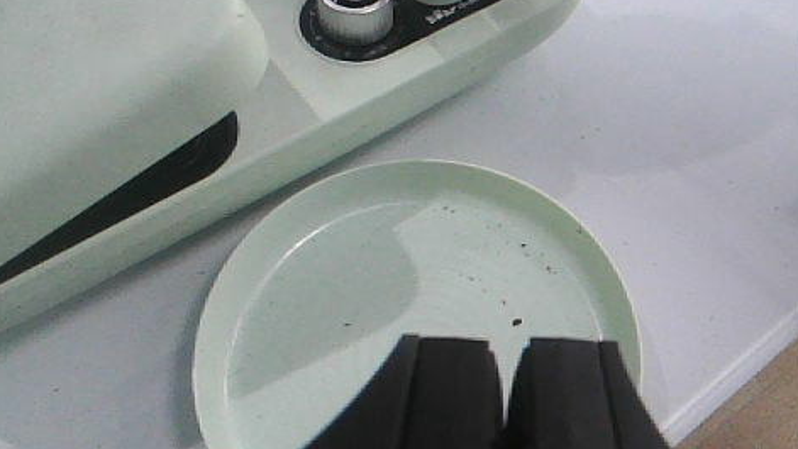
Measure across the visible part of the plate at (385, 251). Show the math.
Real span: about 18.1 cm
Opposite edges: (194, 360), (598, 246)
Span in pixels = sqrt((598 - 194)^2 + (360 - 246)^2) = 420 px
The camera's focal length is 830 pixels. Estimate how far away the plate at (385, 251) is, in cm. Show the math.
Distance from the camera = focal length * real span / span in pixels = 830 * 18.1 / 420 = 35.8 cm
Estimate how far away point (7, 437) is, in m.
0.333
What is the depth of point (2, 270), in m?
0.302
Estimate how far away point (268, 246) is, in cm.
37.2
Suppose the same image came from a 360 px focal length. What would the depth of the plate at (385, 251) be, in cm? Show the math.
Distance from the camera = focal length * real span / span in pixels = 360 * 18.1 / 420 = 15.5 cm
